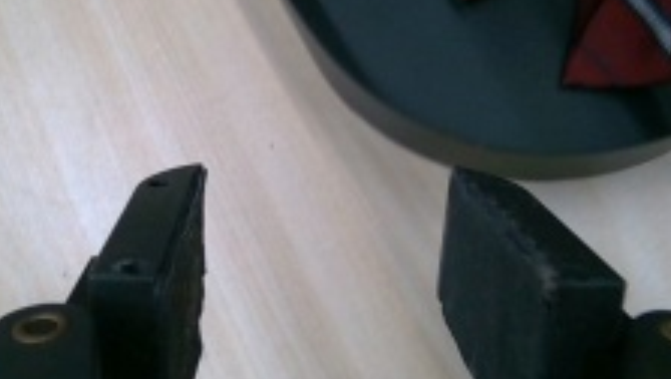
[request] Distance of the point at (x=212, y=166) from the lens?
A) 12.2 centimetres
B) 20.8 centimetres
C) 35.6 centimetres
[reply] B
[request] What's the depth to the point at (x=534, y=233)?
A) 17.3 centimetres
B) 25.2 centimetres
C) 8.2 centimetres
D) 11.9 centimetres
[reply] C
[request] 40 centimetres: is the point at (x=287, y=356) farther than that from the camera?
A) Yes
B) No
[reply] B
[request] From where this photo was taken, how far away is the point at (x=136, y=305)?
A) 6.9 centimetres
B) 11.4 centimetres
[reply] A
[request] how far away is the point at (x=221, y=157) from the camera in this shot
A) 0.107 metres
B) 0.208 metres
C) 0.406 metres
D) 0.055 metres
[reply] B
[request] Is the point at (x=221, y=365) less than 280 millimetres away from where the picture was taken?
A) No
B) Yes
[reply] B
